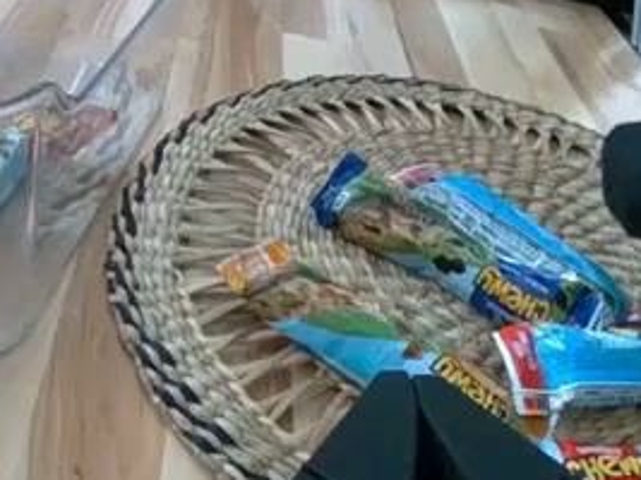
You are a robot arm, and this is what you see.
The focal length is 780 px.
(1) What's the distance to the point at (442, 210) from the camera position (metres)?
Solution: 0.328
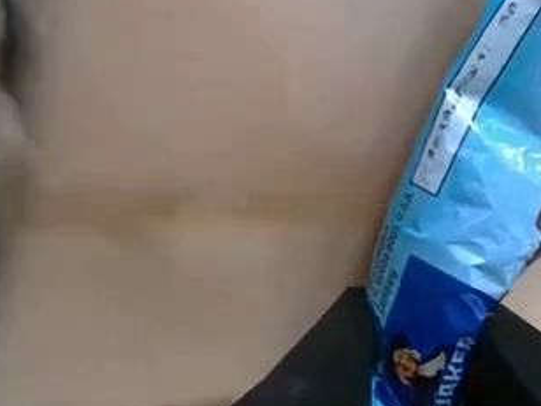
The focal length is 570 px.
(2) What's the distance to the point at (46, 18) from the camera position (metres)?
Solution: 0.083
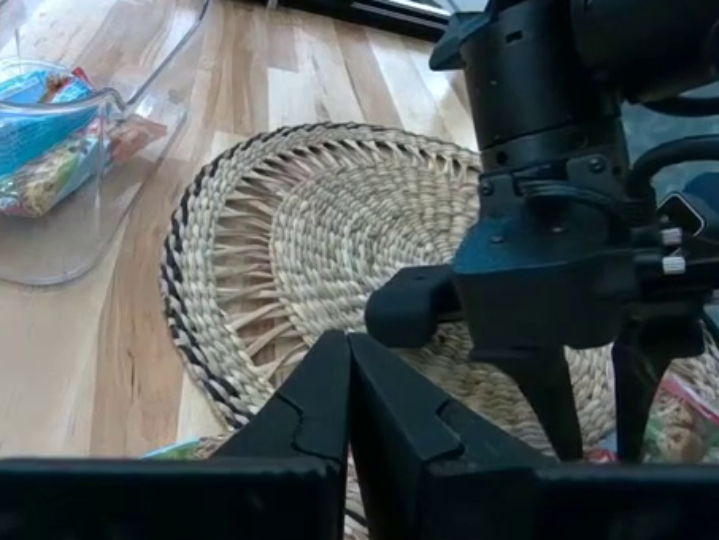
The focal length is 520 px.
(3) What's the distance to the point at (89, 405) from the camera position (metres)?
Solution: 0.209
